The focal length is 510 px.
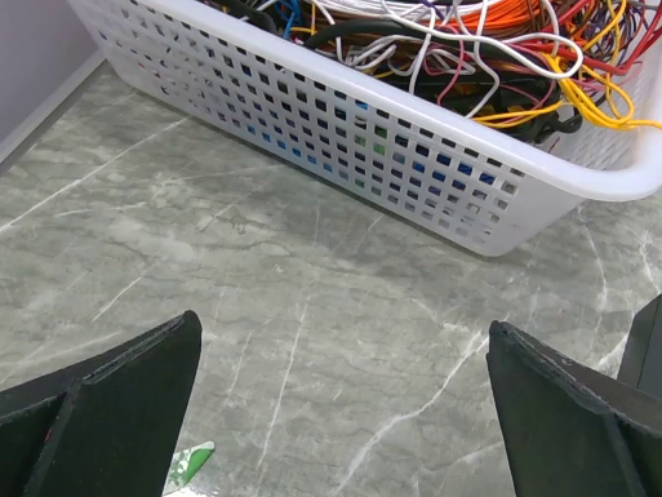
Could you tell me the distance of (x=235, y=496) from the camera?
0.204 metres

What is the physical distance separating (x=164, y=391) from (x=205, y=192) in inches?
7.48

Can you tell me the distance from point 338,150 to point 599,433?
0.691ft

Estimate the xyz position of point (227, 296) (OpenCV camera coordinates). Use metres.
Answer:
(-0.052, 0.025, 0.260)

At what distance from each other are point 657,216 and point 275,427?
286 millimetres

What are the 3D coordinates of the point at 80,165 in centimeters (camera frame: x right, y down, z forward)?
(-14.6, -4.8, 30.4)

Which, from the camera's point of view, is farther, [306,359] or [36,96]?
[36,96]

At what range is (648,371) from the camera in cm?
22.7

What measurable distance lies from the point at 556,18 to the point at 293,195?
165 millimetres

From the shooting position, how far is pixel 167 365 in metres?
0.128

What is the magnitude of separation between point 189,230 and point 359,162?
101 mm

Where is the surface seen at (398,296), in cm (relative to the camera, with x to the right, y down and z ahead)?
(3.6, 2.6, 27.0)

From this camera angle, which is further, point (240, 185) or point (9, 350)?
point (240, 185)

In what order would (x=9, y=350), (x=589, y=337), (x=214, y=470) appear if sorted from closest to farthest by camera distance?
(x=214, y=470)
(x=9, y=350)
(x=589, y=337)

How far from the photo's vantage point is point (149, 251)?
0.273m

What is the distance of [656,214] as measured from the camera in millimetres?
328

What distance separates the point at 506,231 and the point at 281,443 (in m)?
0.148

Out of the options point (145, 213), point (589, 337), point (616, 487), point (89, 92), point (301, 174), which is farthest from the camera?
point (89, 92)

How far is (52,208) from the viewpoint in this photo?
284 mm

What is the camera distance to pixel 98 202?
0.950ft

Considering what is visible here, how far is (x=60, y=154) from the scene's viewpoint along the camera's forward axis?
0.308 meters

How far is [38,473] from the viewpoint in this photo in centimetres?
7.8
